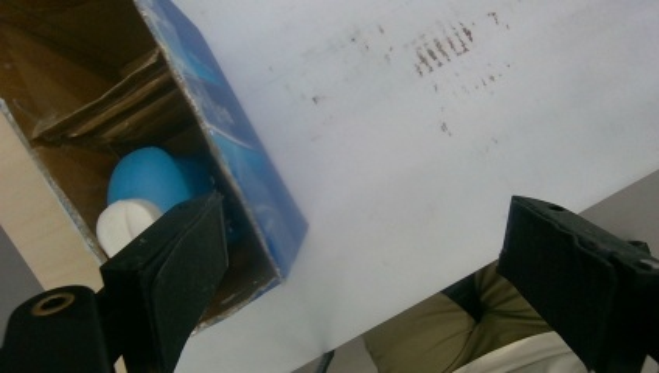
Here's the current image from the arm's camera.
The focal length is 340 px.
**Question:** Is it the bottle at (149, 177) or the bare sheet at (435, 146) that's closer to the camera?
**Answer:** the bottle

**Question:** Compared with the spot at pixel (305, 184), is the spot at pixel (535, 283) closer to the camera? Reply YES or NO.
**Answer:** YES

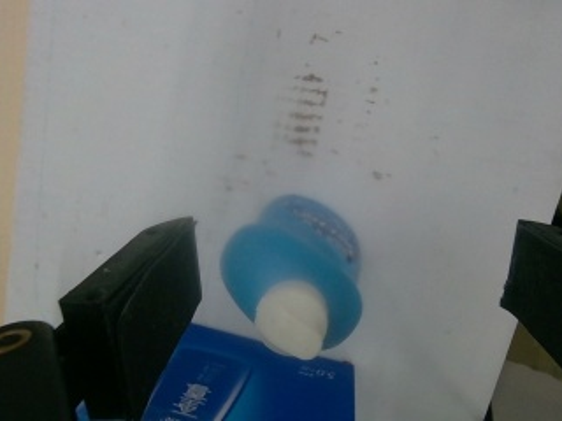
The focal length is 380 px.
**Question:** Is it the spot at pixel (14, 283) or the bottle at (299, 267) that's closer to the camera?
**Answer:** the bottle at (299, 267)

**Question:** Compared with the spot at pixel (0, 242), is the spot at pixel (301, 153) closer to the camera? Reply YES or NO.
**Answer:** YES

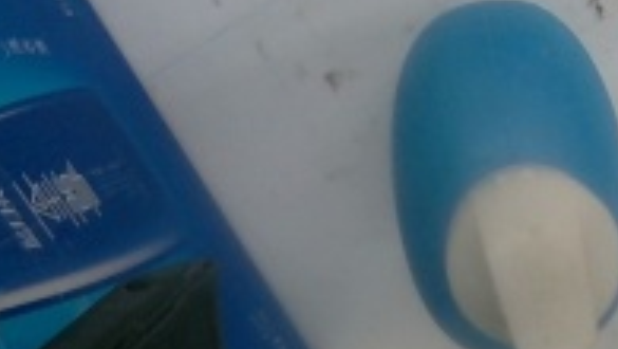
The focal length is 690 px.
**Question:** Is it the blue carton at (11, 163) or the spot at pixel (356, 52) that's closer to the camera?
**Answer:** the blue carton at (11, 163)

**Question:** Compared with the spot at pixel (293, 17), is the bottle at (511, 134) closer to the camera? Reply YES or NO.
**Answer:** YES

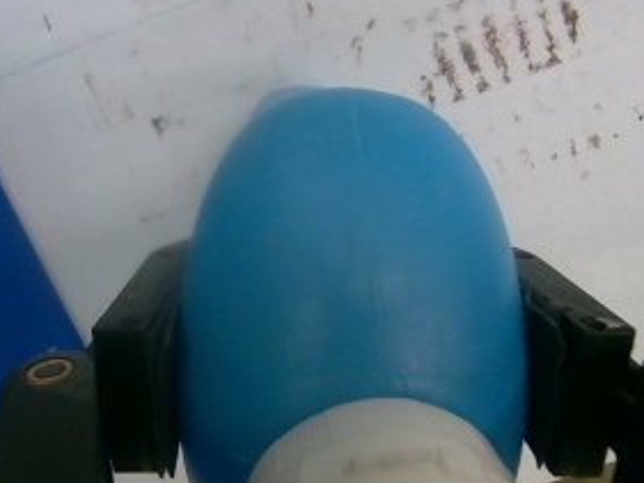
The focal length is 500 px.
**Question:** Is it the spot at pixel (58, 12) or the bottle at (347, 275) that's closer to the camera?
**Answer:** the bottle at (347, 275)

**Question:** Compared with the spot at pixel (615, 30), is the spot at pixel (152, 406) closer to the camera? Reply YES or NO.
**Answer:** YES

